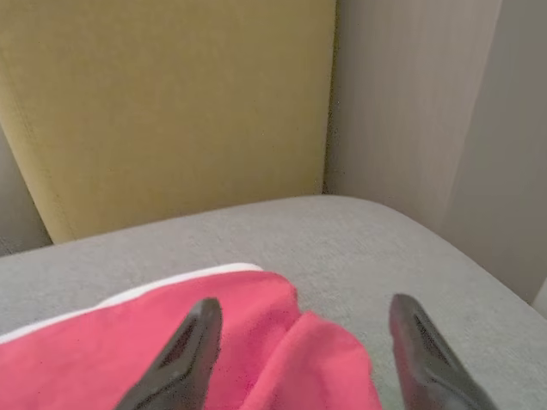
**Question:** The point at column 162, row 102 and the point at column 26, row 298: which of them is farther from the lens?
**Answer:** the point at column 162, row 102

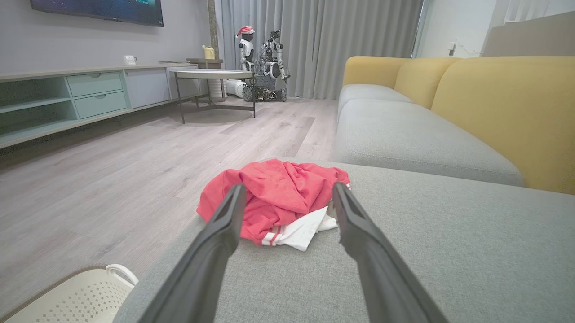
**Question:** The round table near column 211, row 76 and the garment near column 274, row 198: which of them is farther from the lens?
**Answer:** the round table

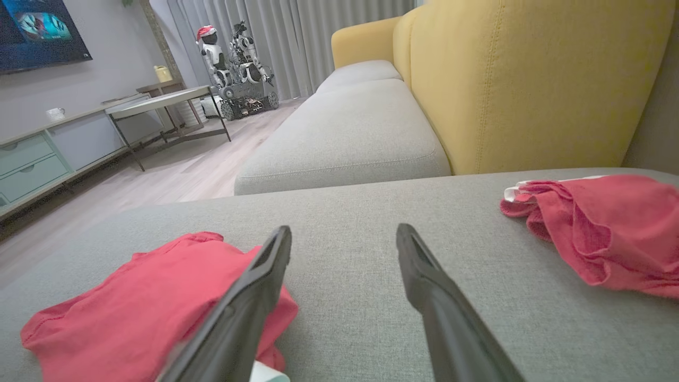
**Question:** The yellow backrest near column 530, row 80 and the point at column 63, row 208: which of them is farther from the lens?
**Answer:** the point at column 63, row 208

